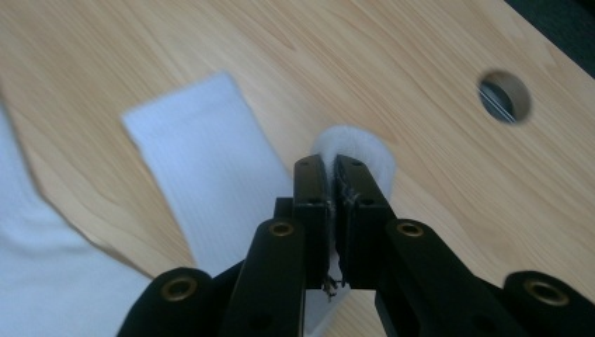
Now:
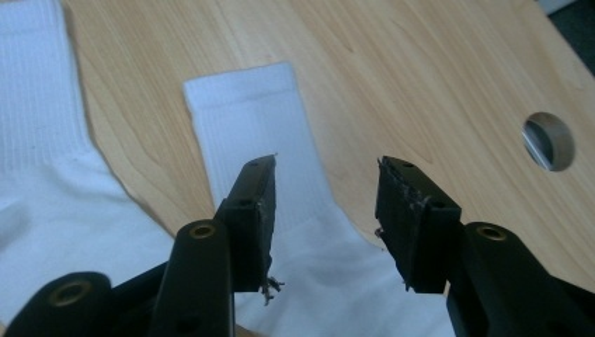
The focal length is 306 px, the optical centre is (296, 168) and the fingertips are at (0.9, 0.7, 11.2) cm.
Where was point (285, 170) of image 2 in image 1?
[249, 182]
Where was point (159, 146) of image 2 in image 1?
[114, 186]
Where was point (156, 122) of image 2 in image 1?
[106, 162]
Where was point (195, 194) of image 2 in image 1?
[161, 226]
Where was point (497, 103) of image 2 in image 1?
[447, 69]
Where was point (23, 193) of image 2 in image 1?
out of view
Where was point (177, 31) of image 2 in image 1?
[110, 65]
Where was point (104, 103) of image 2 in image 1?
[46, 153]
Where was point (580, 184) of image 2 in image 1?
[544, 133]
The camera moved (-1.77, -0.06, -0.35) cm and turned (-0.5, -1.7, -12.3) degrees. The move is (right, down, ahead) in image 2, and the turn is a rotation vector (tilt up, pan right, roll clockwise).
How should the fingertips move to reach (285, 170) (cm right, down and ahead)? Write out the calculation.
Same point in image 1: (249, 182)
Lens distortion: small
Corrected for the turn = (249, 182) rotated by (0.5, 1.7, 12.3) degrees = (257, 170)
Parallax in x = 257 - 285 = -28 px
Pixels from centre = 257 - 296 = -39 px
Depth = (focal length × move right - pixels from centre × move ahead) / parallax = (306 × (-1.77) - (-39) × (-0.35)) / (-28) = (-541.62 - 13.65) / (-28) = -555.27 / (-28) = 19.8 cm
Right of the camera = (x - centre x) × depth / focal length = (285 - 296) × 19.8 / 306 = -0.7 cm
Down from the camera = (y - centre y) × depth / focal length = (170 - 168) × 19.8 / 306 = 0.1 cm
From the fingertips = (right, down, depth) - fingertips = (-0.7, 0.1, 19.8) - (0.9, 0.7, 11.2) = (-1.6, -0.6, 8.6) cm
Would the fingertips close on that exact spot? no
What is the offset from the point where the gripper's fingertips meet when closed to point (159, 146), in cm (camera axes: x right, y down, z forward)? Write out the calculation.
Same point in image 1: (114, 186)
Lens distortion: small
Corrected for the turn = (114, 186) rotated by (0.5, 1.7, 12.3) degrees = (127, 146)
Parallax in x = 127 - 159 = -32 px
Pixels from centre = 127 - 296 = -169 px
Depth = (focal length × move right - pixels from centre × move ahead) / parallax = (306 × (-1.77) - (-169) × (-0.35)) / (-32) = (-541.62 - 59.15) / (-32) = -600.77 / (-32) = 18.8 cm
Right of the camera = (x - centre x) × depth / focal length = (159 - 296) × 18.8 / 306 = -8.4 cm
Down from the camera = (y - centre y) × depth / focal length = (146 - 168) × 18.8 / 306 = -1.4 cm
From the fingertips = (right, down, depth) - fingertips = (-8.4, -1.4, 18.8) - (0.9, 0.7, 11.2) = (-9.3, -2.1, 7.6) cm
Would the fingertips close on that exact spot? no
